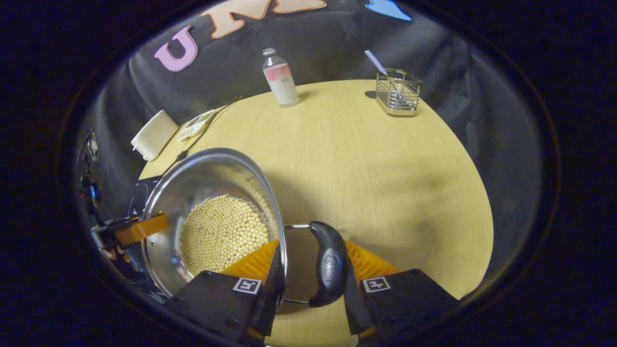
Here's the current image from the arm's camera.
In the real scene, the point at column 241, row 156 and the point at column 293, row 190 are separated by 10 centimetres, point to point.
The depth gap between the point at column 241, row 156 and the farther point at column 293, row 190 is 6 centimetres.
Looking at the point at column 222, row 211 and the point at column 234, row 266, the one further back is the point at column 222, row 211.
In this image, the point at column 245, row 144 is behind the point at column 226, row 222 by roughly 12 centimetres.
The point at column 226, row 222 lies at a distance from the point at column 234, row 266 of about 13 centimetres.
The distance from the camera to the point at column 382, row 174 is 21 centimetres.
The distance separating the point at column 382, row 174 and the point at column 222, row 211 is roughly 25 centimetres.
